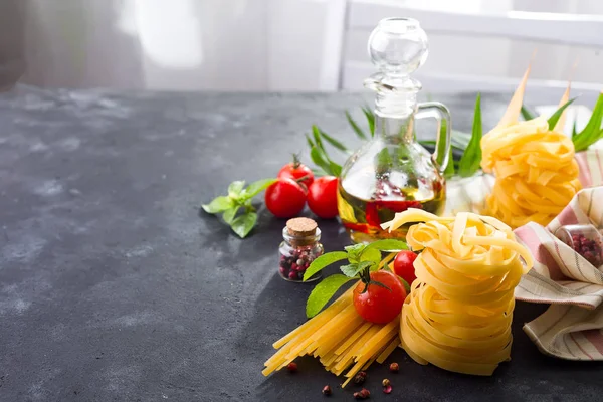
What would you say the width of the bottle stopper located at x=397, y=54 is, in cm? approximately 4.2 cm
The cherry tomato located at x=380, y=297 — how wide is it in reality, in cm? approximately 3.5 cm
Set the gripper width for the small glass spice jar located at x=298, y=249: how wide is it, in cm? approximately 3.2 cm
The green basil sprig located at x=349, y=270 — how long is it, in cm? approximately 7.6 cm
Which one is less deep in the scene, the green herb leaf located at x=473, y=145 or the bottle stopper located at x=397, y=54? the bottle stopper
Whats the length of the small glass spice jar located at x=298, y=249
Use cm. approximately 4.7 cm
